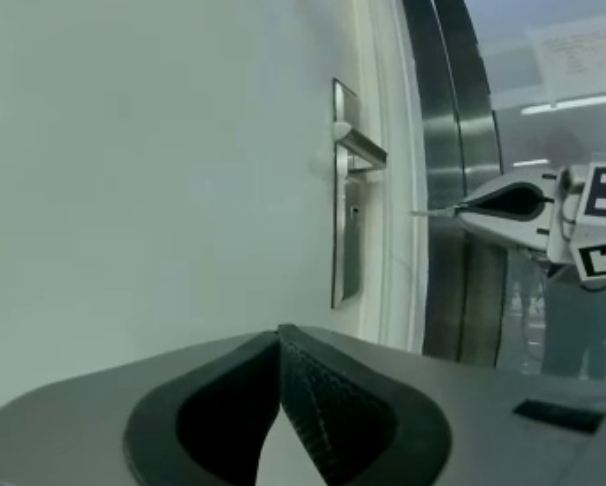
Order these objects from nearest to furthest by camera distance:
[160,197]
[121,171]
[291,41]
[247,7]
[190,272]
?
[121,171], [160,197], [190,272], [247,7], [291,41]

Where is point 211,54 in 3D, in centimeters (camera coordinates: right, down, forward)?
(-8.3, -17.3, 19.9)

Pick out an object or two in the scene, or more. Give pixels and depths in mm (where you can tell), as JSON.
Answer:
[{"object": "lock plate", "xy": [344, 213], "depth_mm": 367}, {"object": "key", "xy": [447, 211]}]

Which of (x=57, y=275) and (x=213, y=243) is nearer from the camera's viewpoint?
(x=57, y=275)

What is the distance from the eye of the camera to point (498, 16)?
58.9 cm

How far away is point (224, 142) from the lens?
0.724 ft

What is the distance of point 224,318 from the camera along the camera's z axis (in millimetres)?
231

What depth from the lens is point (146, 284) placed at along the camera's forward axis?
0.574 feet

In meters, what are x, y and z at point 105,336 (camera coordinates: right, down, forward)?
(-0.131, 0.068, 0.152)

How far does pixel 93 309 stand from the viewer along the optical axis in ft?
0.48

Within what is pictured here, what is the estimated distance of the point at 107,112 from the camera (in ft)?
0.46

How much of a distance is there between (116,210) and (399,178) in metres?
0.43

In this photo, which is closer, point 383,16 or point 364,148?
point 364,148

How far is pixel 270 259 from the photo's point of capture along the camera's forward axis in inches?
10.75

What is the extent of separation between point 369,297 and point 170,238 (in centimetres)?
32.4

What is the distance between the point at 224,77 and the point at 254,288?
20.7cm

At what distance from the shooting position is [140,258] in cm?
17.1

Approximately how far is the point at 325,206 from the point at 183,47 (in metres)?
0.25
